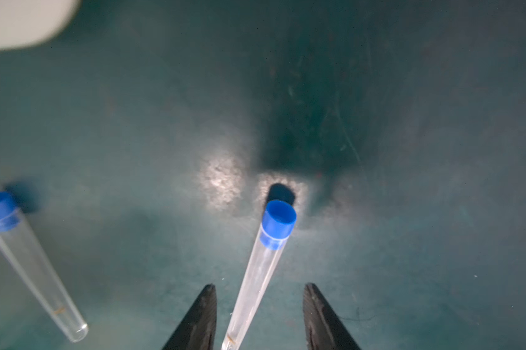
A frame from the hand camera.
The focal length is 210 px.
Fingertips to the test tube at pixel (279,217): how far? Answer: About 3.6 centimetres
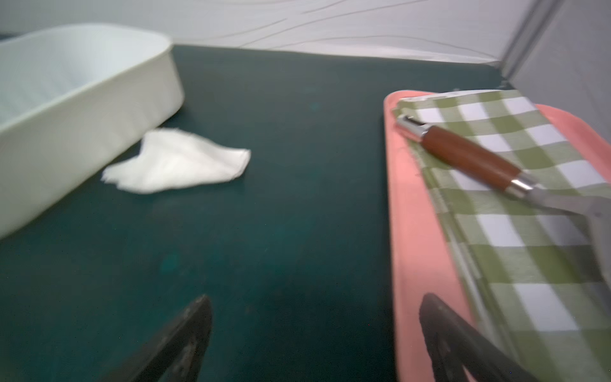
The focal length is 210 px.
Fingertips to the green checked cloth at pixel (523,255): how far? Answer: About 16.6 centimetres
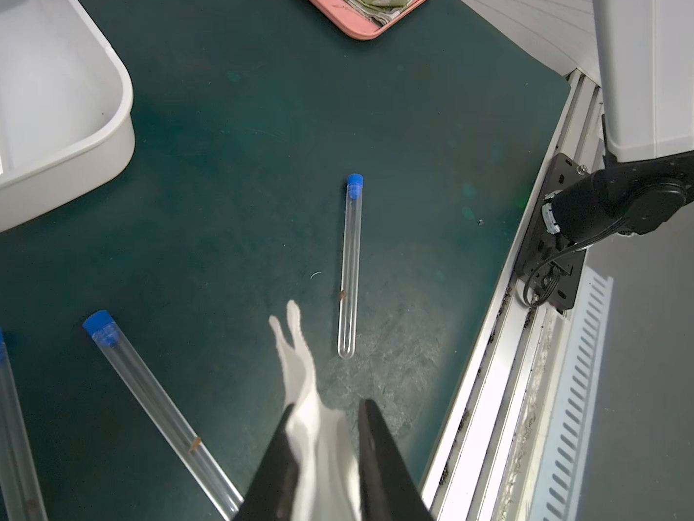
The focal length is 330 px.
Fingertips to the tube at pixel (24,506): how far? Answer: About 21.8 centimetres
